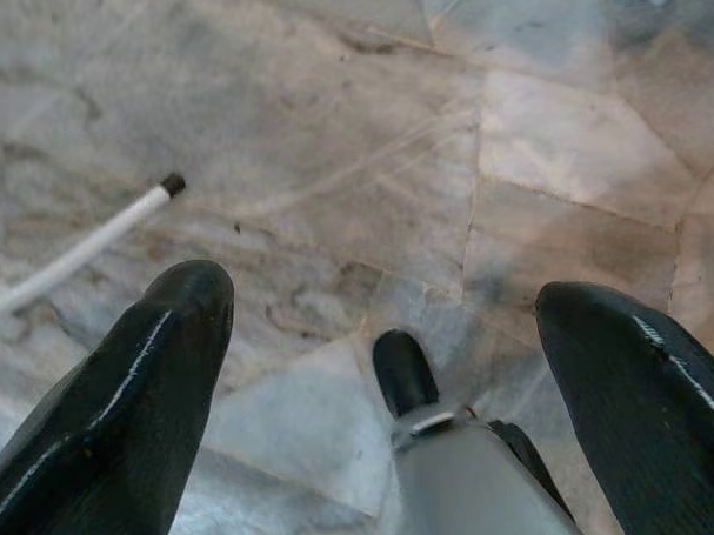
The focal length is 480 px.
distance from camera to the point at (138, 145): 27 in.
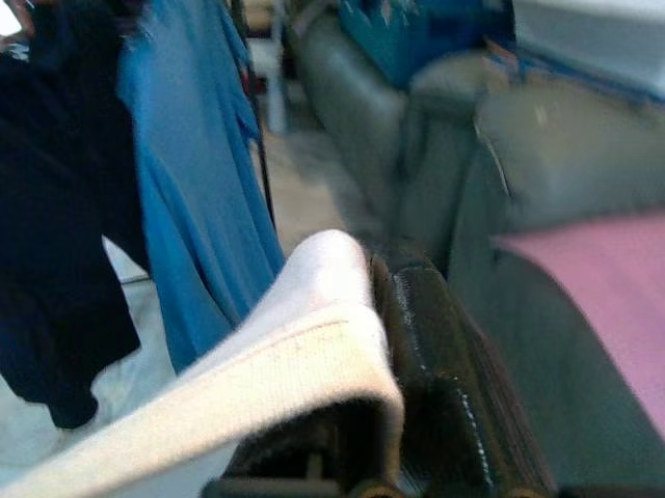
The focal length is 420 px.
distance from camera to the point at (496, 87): 29 in.
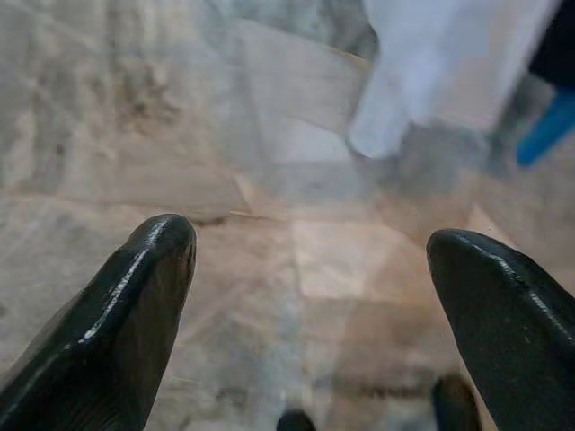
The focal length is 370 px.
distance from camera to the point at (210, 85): 33 in.
